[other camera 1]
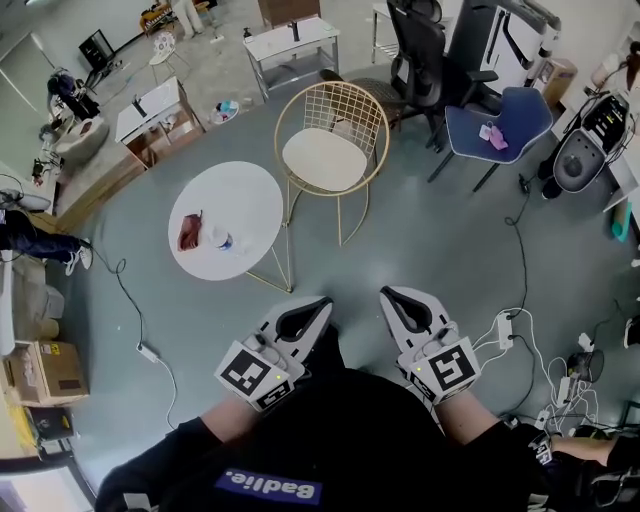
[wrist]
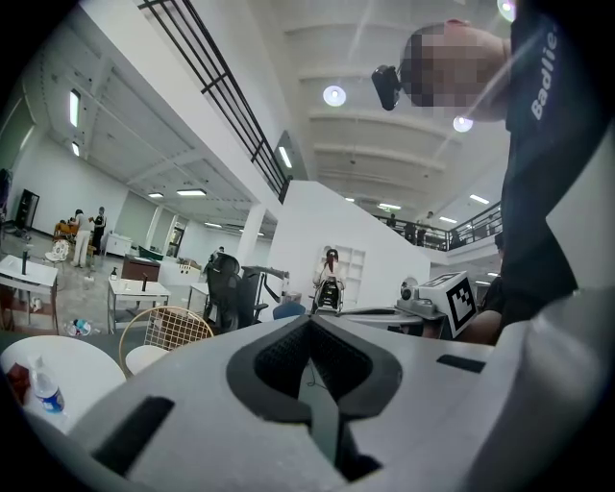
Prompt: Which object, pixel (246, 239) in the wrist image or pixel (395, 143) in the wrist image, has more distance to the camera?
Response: pixel (395, 143) in the wrist image

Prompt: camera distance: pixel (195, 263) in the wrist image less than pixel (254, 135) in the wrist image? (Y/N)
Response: N

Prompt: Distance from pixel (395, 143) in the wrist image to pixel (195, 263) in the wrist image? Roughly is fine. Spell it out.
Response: nine hundred nine centimetres

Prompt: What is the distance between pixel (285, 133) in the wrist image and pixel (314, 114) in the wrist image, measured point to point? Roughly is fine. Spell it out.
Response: one hundred twenty-four centimetres

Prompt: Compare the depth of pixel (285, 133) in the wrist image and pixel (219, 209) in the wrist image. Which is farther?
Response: pixel (219, 209) in the wrist image

